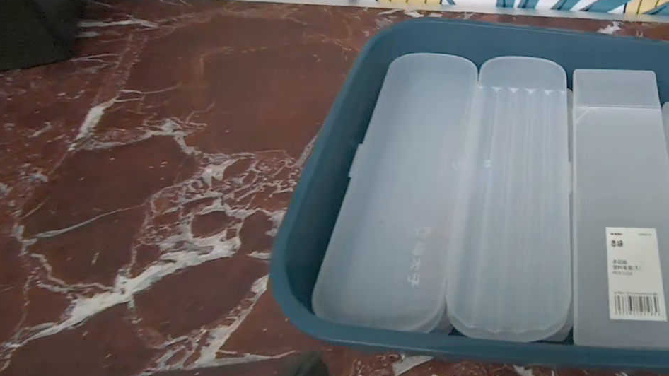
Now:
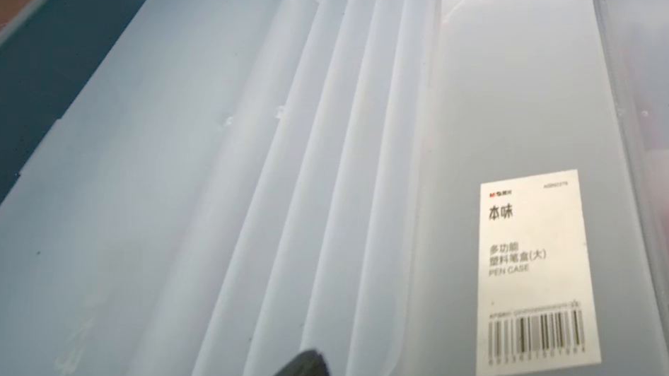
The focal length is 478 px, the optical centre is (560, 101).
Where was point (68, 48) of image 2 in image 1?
[363, 101]
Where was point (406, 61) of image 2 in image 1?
[555, 144]
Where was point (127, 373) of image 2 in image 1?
[440, 289]
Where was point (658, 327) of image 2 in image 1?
out of view
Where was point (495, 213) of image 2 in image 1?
[614, 243]
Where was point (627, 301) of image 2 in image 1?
out of view
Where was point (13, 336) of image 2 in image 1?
[380, 262]
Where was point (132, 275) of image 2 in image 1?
[429, 242]
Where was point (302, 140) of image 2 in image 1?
[502, 182]
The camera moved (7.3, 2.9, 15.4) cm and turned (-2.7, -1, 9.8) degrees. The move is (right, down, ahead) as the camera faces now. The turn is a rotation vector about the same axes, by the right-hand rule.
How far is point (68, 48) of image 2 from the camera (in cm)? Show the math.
Same point in image 1: (363, 101)
Lens distortion: small
Corrected for the turn = (363, 101) rotated by (2.7, 1, -9.8) degrees = (374, 111)
Parallax in x = 374 - 68 = 306 px
Pixels from centre = 374 - 560 = -186 px
Depth = (focal length · move right - pixels from centre · move ahead) / parallax = (478 · 7.3 - (-186) · 15.4) / 306 = (3489.4 - (-2864.4)) / 306 = 6353.8 / 306 = 20.8 cm
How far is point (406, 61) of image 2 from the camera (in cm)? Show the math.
Same point in image 1: (555, 144)
Lens distortion: small
Corrected for the turn = (555, 144) rotated by (2.7, 1, -9.8) degrees = (569, 121)
Parallax in x = 569 - 406 = 163 px
Pixels from centre = 569 - 560 = 9 px
Depth = (focal length · move right - pixels from centre · move ahead) / parallax = (478 · 7.3 - 9 · 15.4) / 163 = (3489.4 - 138.6) / 163 = 3350.8 / 163 = 20.6 cm
